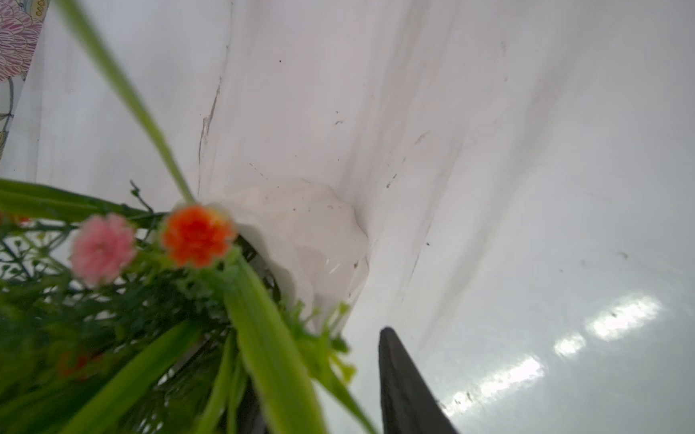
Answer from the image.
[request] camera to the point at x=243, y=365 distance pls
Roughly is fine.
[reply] Roughly 7 centimetres from the viewpoint.
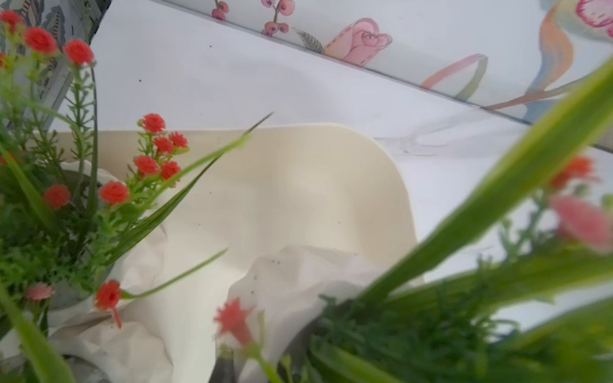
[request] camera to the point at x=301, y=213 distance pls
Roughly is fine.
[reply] Roughly 26 centimetres from the viewpoint.
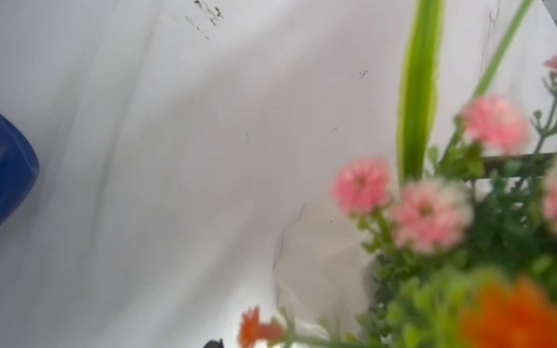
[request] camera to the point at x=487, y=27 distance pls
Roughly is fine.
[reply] Roughly 25 centimetres from the viewpoint.
